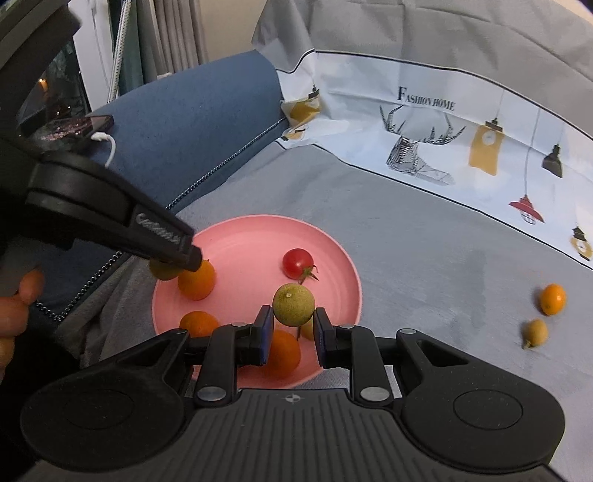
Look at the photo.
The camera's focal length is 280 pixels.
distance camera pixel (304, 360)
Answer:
20.9 cm
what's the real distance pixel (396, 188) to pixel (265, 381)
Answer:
31.9 cm
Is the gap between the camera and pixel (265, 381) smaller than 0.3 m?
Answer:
Yes
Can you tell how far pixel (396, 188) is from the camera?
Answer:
38.5 cm
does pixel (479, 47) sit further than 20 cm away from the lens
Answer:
Yes
